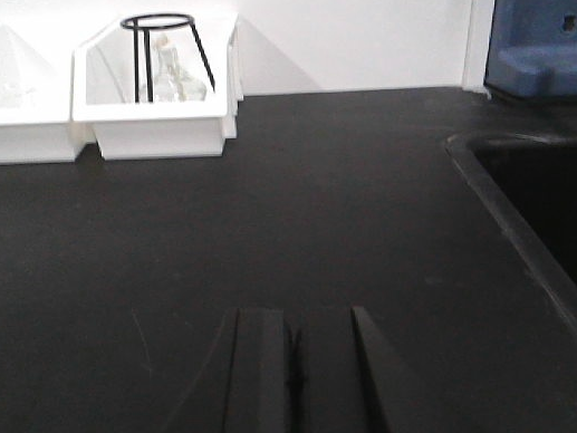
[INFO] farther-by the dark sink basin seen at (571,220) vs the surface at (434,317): 29 cm
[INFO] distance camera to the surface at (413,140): 63 cm
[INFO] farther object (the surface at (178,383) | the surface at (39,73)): the surface at (39,73)
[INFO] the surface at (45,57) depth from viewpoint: 76 cm
